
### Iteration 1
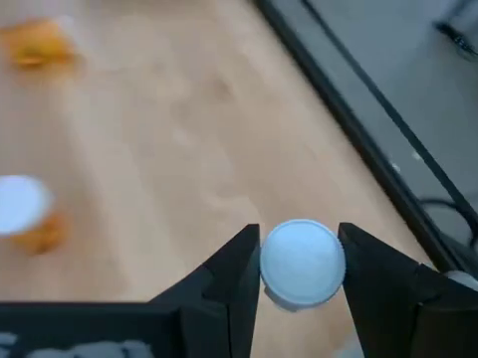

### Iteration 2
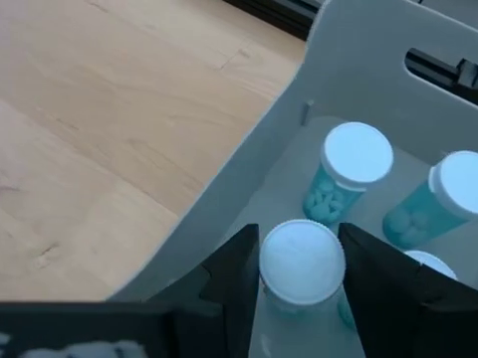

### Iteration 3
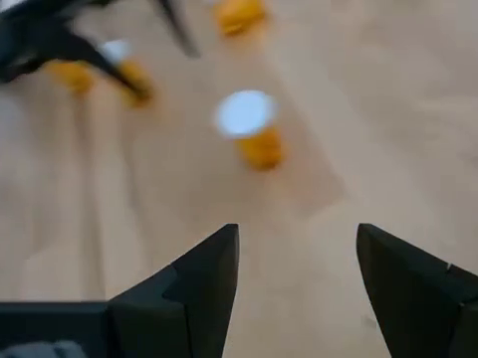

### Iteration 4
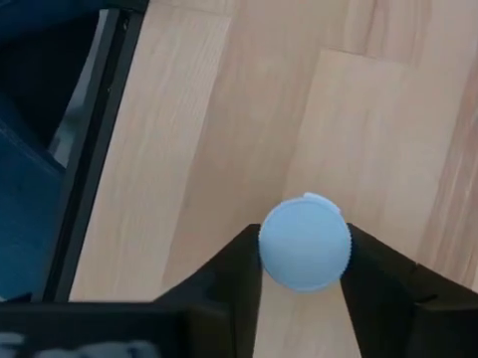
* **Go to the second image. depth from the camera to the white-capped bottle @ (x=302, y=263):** 9.5 cm
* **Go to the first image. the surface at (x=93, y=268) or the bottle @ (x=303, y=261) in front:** the bottle @ (x=303, y=261)
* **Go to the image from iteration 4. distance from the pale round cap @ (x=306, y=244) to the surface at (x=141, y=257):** 10.4 cm
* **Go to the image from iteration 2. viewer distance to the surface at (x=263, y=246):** 9.8 cm
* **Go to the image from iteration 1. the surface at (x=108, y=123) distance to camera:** 35.7 cm
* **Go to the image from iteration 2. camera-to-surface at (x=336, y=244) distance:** 9.7 cm
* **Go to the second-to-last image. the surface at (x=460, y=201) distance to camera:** 23.0 cm
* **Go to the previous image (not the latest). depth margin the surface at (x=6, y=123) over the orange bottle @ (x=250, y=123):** 24.0 cm
